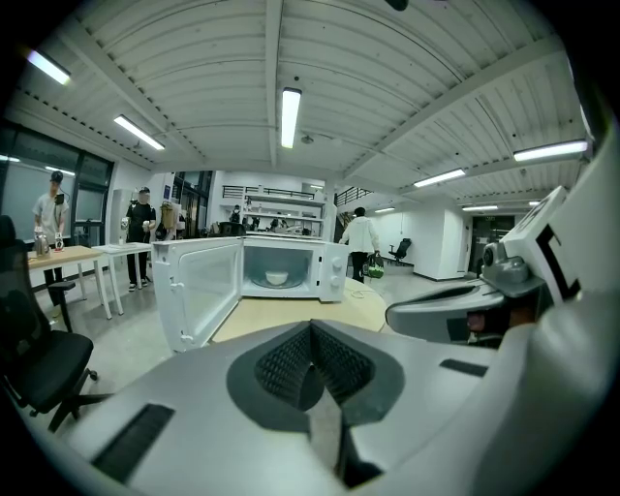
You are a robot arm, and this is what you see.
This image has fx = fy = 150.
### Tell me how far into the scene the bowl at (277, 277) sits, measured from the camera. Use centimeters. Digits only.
62.4

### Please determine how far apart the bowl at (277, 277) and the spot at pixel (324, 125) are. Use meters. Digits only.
2.704

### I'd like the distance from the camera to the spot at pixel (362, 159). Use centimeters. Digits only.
295.1

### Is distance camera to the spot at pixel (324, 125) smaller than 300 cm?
Yep

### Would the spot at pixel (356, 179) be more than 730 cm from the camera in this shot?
Nope

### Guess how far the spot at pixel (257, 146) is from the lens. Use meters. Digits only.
2.797

